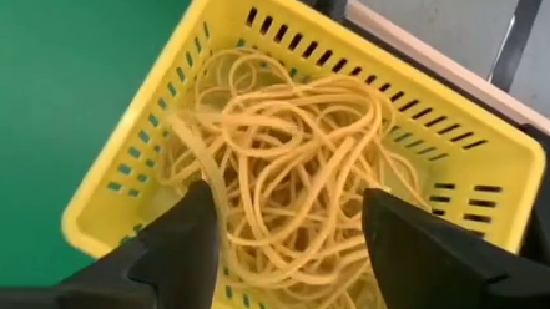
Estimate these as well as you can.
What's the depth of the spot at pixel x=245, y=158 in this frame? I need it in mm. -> 157 millimetres.
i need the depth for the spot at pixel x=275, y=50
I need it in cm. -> 17.3 centimetres.
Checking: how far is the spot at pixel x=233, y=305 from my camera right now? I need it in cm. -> 13.9 centimetres.
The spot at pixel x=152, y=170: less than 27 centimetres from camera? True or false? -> True.
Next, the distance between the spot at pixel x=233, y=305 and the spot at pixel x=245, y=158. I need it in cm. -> 5.3 centimetres.
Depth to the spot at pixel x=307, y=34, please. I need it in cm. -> 15.9 centimetres.
